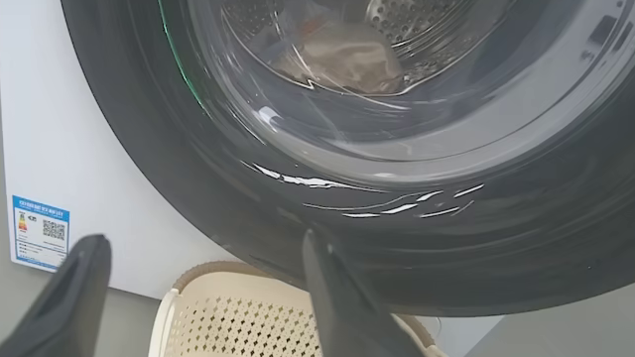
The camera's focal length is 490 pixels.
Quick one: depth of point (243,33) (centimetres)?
41.7 centimetres

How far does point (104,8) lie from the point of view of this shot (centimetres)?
33.4 centimetres

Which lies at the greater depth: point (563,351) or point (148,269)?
Point (563,351)

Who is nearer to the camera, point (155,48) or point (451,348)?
Point (155,48)

